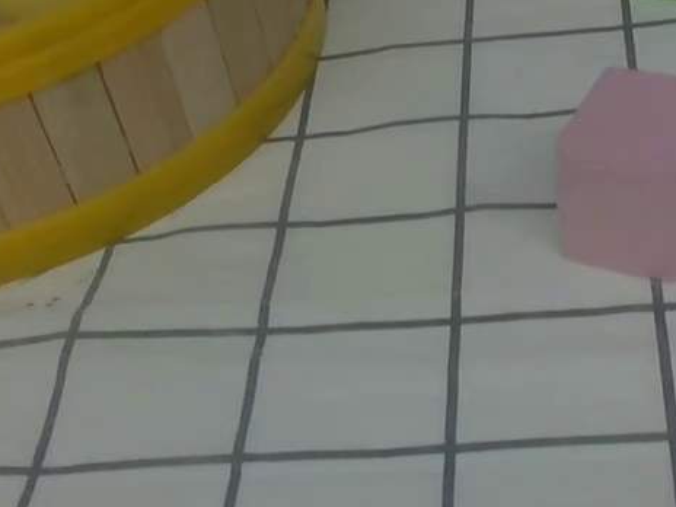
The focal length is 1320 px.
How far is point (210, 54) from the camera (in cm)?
34.7
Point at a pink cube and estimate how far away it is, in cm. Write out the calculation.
Position in the image: (654, 137)
Edges: (636, 275), (664, 74)
Size in pixels = sqrt((664 - 636)^2 + (275 - 74)^2) = 203 px
Real size: about 4.7 cm
Depth = focal length * real size / size in pixels = 1320 * 4.7 / 203 = 30.6 cm
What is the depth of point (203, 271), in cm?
34.0
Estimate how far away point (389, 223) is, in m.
0.343
